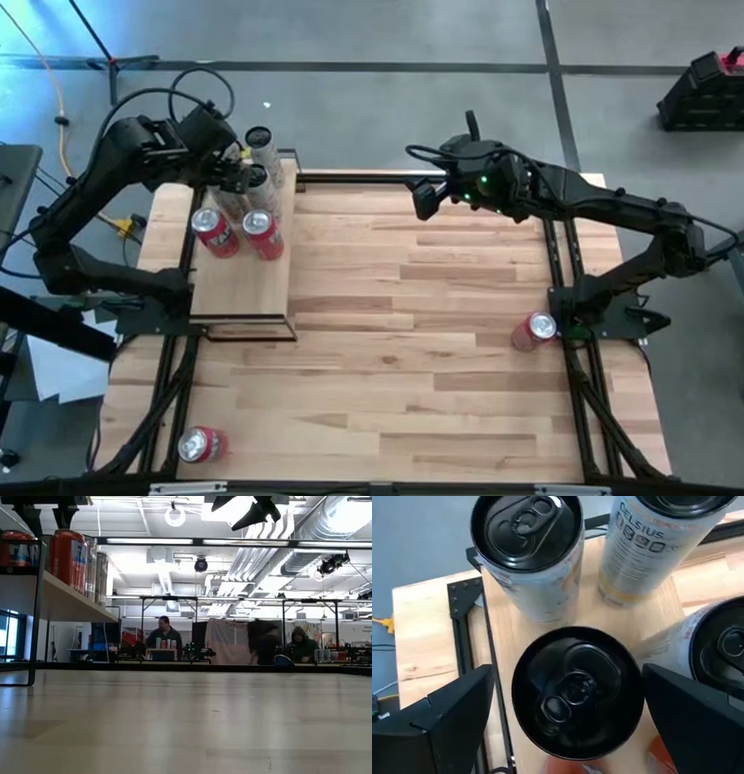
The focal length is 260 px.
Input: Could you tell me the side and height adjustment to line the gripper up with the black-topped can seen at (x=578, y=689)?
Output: right by 3 mm, down by 3 mm
